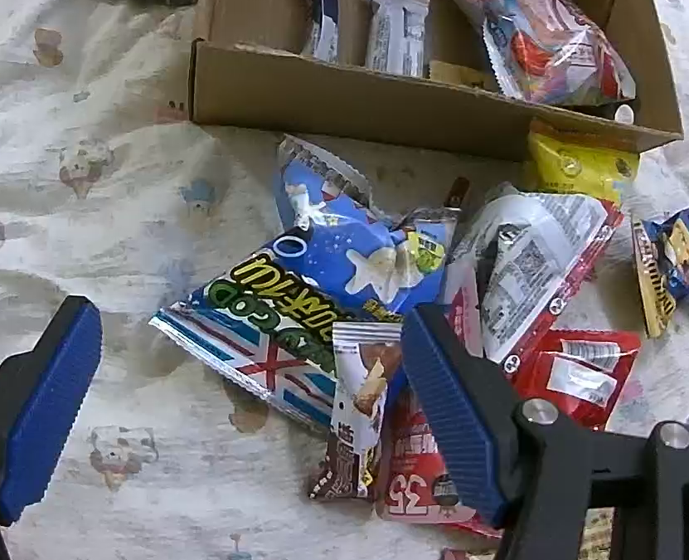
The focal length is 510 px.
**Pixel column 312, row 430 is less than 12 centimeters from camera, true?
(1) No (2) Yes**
(1)

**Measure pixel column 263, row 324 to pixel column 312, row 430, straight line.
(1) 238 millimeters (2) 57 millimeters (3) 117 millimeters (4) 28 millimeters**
(2)

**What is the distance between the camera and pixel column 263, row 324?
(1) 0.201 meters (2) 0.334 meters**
(1)

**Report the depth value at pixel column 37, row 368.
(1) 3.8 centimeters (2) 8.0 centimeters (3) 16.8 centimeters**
(2)

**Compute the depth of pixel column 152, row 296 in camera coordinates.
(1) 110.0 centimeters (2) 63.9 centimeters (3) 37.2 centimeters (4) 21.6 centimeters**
(4)

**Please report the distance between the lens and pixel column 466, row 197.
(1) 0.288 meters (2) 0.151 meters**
(1)

